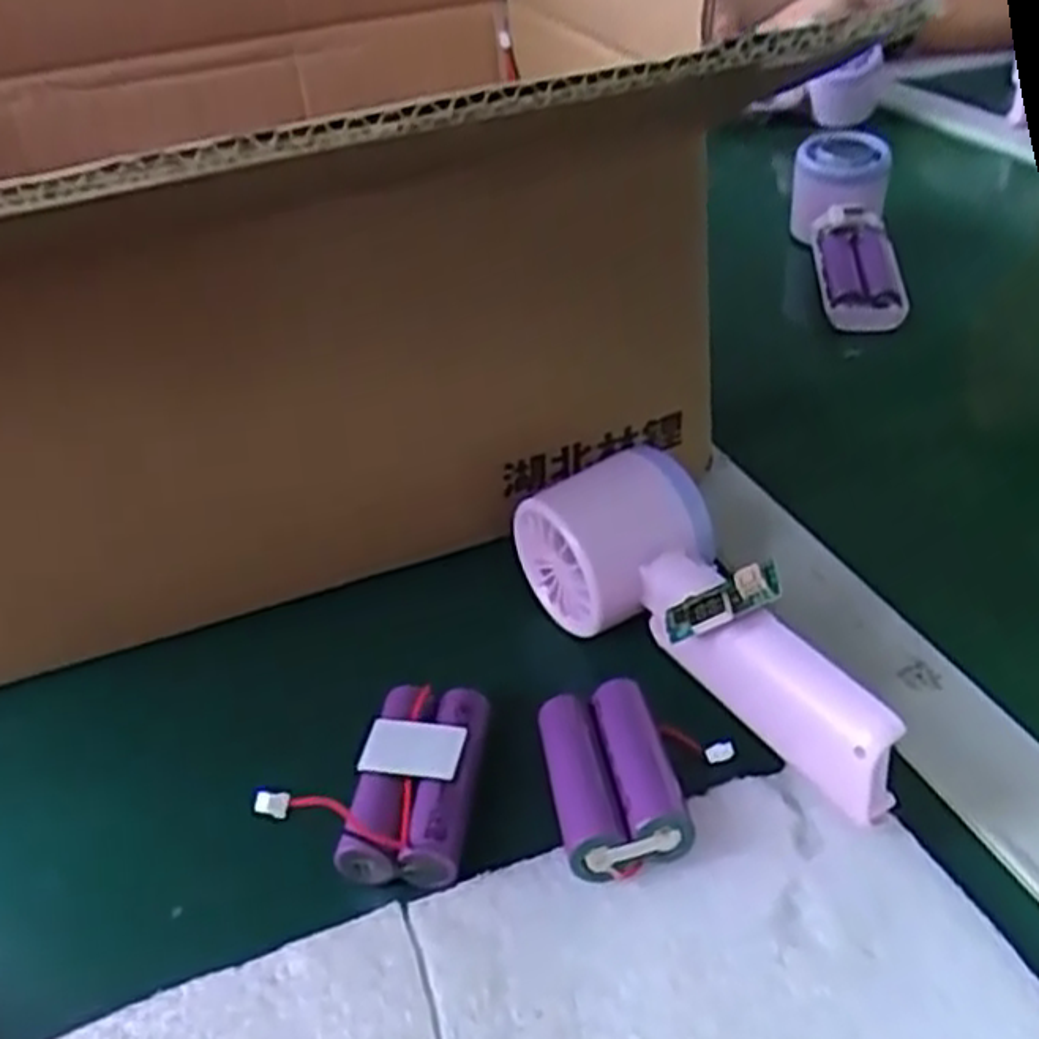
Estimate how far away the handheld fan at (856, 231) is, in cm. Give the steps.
Edge pixels: (837, 129), (861, 334)
True size ≈ 12.6 cm
Apparent size = √((861 - 837)² + (334 - 129)²) = 206 px
Focal length ≈ 1060 px
Distance from the camera = focal length · true size / apparent size = 1060 · 12.6 / 206 = 64.8 cm
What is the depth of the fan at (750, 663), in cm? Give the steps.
Edge pixels: (568, 478), (865, 822)
True size ≈ 15.1 cm
Apparent size = √((865 - 568)² + (822 - 478)²) = 454 px
Distance from the camera = focal length · true size / apparent size = 1060 · 15.1 / 454 = 35.3 cm
